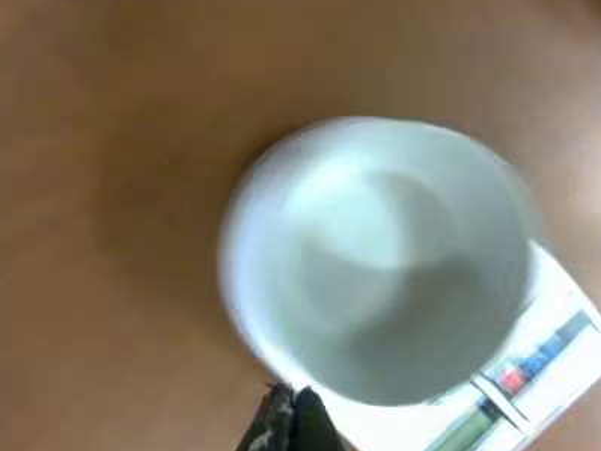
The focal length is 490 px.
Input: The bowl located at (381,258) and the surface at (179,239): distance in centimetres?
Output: Around 11.4 cm.
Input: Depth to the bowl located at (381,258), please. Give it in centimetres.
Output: Around 24.7 cm.
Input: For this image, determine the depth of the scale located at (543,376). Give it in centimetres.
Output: Around 28.1 cm.
